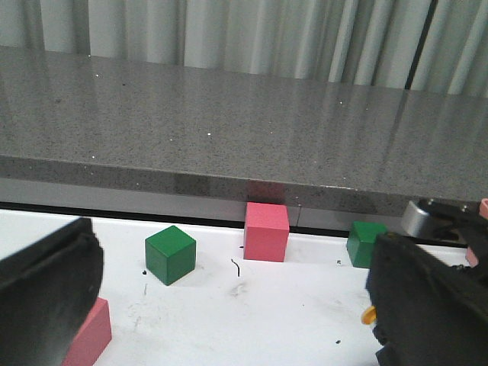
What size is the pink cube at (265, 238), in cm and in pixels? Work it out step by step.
True size ≈ 8.3 cm
Edge pixels: (264, 260), (269, 203)
Size in the image = √((269 - 264)² + (260 - 203)²) = 57 px
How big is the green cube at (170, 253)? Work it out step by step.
True size ≈ 7.4 cm
Edge pixels: (147, 268), (194, 239)
Size in the image = √((194 - 147)² + (268 - 239)²) = 55 px
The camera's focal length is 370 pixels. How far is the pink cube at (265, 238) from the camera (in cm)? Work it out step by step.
Distance = focal length · true size / size in the image = 370 · 8.3 / 57 = 53.9 cm
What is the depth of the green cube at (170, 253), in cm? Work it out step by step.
Distance = focal length · true size / size in the image = 370 · 7.4 / 55 = 49.8 cm
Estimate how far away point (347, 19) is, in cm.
104.6
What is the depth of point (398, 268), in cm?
8.4
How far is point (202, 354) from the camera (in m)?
0.405
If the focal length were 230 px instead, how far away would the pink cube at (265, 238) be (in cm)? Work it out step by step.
Distance = focal length · true size / size in the image = 230 · 8.3 / 57 = 33.5 cm
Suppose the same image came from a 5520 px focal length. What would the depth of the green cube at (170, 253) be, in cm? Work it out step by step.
Distance = focal length · true size / size in the image = 5520 · 7.4 / 55 = 742.7 cm
